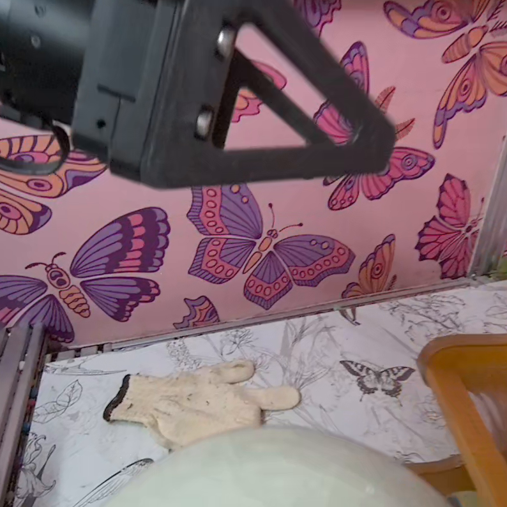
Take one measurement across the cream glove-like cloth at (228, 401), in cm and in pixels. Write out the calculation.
Physical size ≈ 21.5 cm
Edge pixels: (104, 418), (299, 392)
Size in the image = √((299 - 104)² + (418 - 392)²) = 197 px
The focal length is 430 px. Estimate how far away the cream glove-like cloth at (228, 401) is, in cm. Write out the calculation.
Depth = focal length · physical size / size in the image = 430 · 21.5 / 197 = 46.9 cm
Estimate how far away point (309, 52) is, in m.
0.12
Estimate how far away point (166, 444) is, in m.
0.44
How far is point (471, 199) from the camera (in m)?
0.71
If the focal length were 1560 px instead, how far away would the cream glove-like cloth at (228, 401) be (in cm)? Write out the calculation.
Depth = focal length · physical size / size in the image = 1560 · 21.5 / 197 = 170.3 cm
